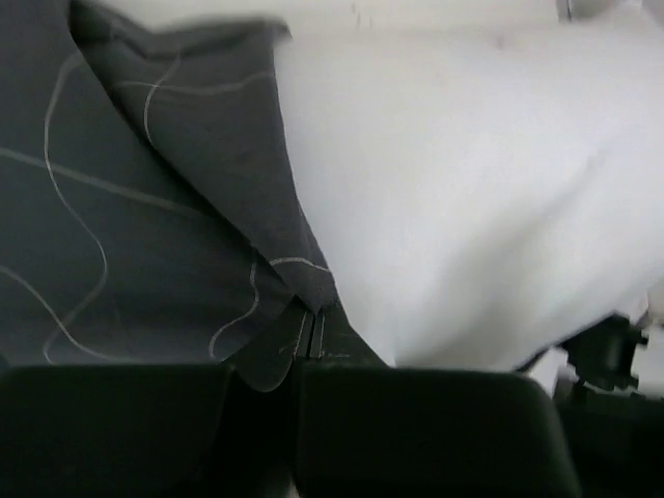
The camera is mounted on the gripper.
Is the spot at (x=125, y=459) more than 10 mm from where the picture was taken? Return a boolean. True
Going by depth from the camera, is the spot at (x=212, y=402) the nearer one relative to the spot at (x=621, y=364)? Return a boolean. True
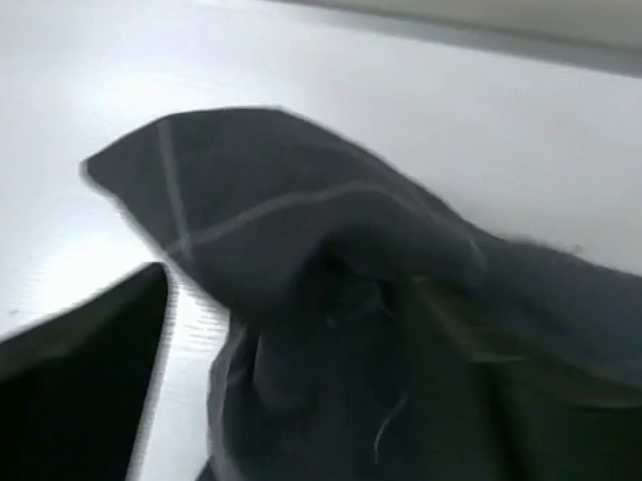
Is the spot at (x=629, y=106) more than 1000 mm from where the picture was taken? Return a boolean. False
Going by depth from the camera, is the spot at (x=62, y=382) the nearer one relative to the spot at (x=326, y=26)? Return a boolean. True
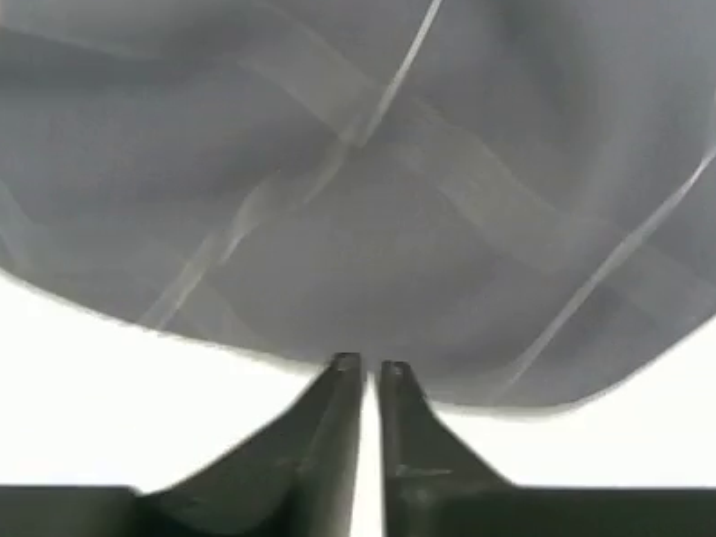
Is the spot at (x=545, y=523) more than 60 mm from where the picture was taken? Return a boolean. False
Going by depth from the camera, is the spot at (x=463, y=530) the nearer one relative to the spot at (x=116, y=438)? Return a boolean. True
